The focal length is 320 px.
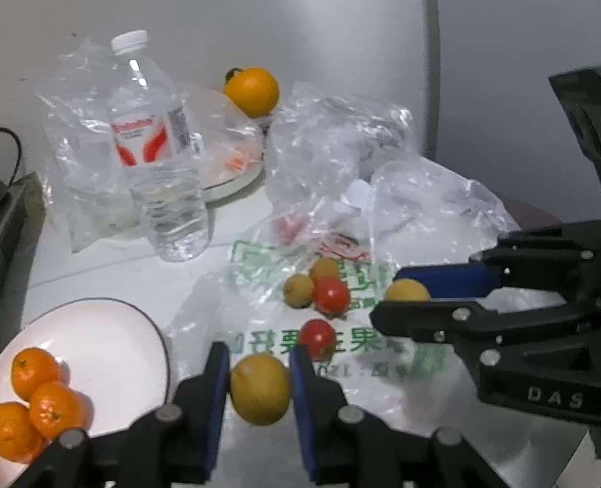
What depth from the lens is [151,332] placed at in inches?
7.75

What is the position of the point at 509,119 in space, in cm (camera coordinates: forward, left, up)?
(46.5, -38.6, 23.2)

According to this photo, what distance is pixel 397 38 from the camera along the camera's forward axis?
0.674m

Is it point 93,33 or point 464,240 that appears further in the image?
point 93,33

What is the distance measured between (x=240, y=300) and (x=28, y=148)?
51.7 cm

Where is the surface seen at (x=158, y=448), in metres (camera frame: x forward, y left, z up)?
(0.056, 0.031, -0.046)

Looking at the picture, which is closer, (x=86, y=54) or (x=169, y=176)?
(x=169, y=176)

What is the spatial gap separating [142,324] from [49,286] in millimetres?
193

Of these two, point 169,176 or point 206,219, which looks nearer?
point 169,176

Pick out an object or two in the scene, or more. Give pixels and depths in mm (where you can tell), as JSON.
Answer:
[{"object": "large orange", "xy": [251, 91], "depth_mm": 485}, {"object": "white plate", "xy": [102, 333], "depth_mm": 212}, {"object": "printed plastic bag", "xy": [286, 349]}, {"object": "small yellow-green fruit", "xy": [259, 391], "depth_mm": 99}, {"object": "water bottle", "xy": [159, 160]}]

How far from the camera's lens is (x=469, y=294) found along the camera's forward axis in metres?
0.149

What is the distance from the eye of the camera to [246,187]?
42.6cm

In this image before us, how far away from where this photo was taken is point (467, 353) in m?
0.099

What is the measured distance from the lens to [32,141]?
0.409m

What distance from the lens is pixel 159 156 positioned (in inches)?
9.55

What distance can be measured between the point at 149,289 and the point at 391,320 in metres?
0.229

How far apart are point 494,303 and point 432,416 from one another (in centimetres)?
11.3

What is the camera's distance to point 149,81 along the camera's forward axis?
0.724 ft
